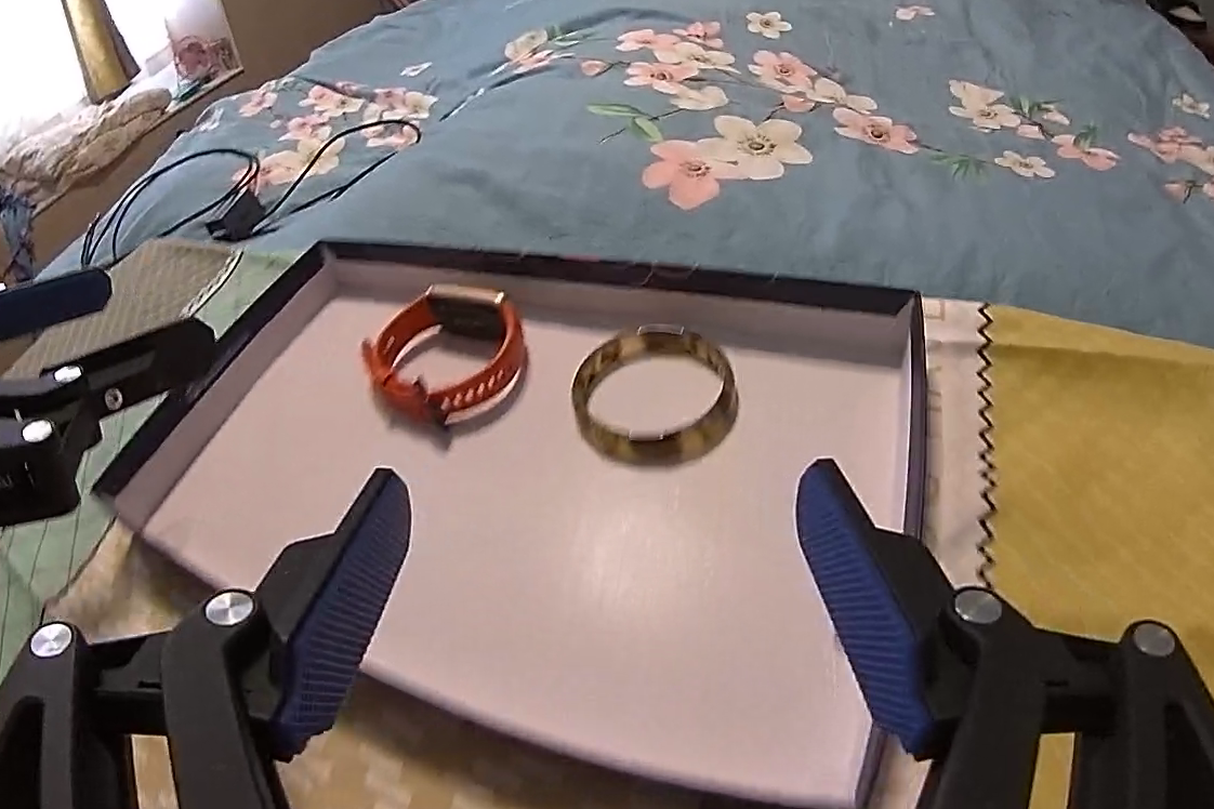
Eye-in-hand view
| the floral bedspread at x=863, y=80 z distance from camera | 0.690 meters |
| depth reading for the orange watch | 0.284 meters |
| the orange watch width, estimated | 0.065 meters |
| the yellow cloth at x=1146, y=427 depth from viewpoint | 0.188 meters |
